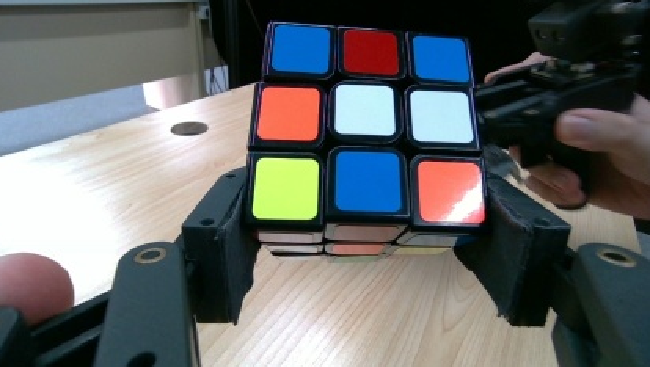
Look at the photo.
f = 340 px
[request] How big is the depth gap between the spot at (85, 239) and the spot at (589, 132)?
[reply] 8.2 centimeters
[request] Estimate the distance between the camera and the spot at (90, 46).
[reply] 135.2 centimeters
[request] What's the camera's distance to the spot at (522, 356)?
[reply] 21.7 centimeters
[request] How far is the spot at (325, 190) located from the spot at (589, 132)?
[reply] 18.8 centimeters
